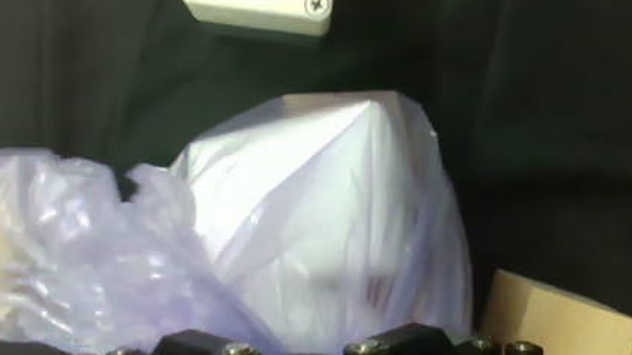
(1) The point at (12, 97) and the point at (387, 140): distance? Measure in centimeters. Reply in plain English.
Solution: The Euclidean distance from the point at (12, 97) to the point at (387, 140) measures 23.8cm.
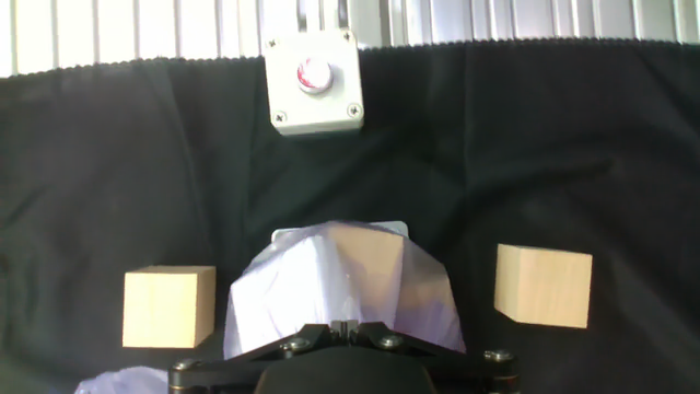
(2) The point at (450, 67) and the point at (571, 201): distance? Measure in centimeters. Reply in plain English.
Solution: The Euclidean distance from the point at (450, 67) to the point at (571, 201) measures 16.9cm.
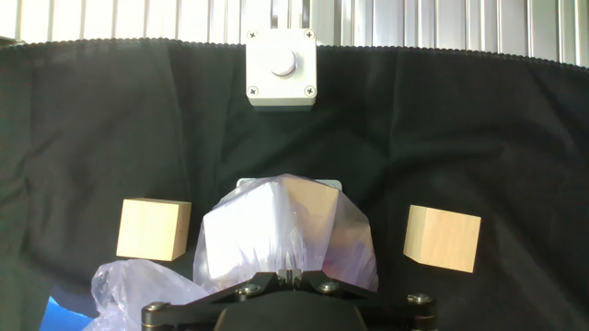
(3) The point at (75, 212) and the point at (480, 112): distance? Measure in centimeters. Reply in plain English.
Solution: The Euclidean distance from the point at (75, 212) to the point at (480, 112) measures 49.9cm.
